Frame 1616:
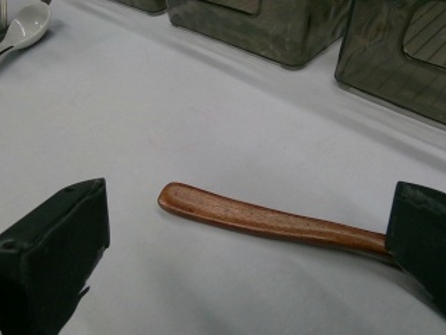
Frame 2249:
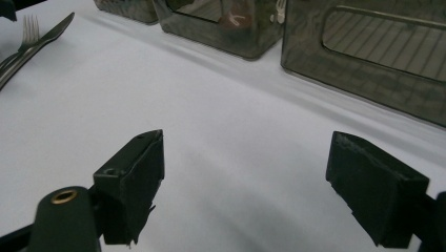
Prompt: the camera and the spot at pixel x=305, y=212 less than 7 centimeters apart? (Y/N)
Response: N.

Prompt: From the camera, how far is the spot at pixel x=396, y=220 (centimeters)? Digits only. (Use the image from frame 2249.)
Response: 6.5

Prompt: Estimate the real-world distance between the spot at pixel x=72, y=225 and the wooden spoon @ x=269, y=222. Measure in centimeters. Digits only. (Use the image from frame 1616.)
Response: 8.8

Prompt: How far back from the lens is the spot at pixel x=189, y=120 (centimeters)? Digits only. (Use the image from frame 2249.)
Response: 18.5

